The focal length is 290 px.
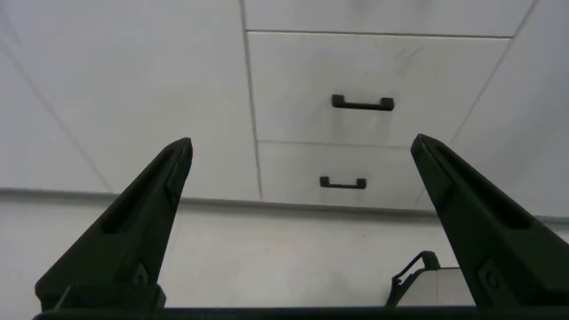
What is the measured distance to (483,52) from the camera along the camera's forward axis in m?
0.404

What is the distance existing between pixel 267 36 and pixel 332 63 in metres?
0.103

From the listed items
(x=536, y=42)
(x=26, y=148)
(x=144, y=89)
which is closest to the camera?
(x=536, y=42)

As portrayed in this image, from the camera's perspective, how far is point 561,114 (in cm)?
47.4

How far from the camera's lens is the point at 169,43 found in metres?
0.430

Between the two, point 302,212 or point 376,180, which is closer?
point 376,180

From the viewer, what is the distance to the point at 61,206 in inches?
31.93

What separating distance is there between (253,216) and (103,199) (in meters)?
0.440

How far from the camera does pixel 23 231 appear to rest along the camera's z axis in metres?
0.764

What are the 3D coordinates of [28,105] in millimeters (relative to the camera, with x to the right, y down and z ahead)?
(-482, -116, 546)

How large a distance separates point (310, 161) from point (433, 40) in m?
0.296

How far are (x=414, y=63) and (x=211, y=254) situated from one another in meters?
0.597

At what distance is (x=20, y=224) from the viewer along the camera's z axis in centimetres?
77.6

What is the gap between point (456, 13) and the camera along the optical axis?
371 millimetres

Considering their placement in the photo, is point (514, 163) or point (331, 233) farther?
point (331, 233)

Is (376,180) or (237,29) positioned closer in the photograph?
(237,29)

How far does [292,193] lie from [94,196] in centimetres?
58.7

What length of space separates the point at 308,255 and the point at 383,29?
525 millimetres

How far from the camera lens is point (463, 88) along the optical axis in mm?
447

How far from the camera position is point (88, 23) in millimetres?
417

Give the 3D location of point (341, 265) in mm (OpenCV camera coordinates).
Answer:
(141, 240, 703)

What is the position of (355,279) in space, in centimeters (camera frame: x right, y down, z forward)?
(16.8, 26.7, 68.2)

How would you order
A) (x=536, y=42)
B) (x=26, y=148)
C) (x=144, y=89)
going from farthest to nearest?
(x=26, y=148)
(x=144, y=89)
(x=536, y=42)
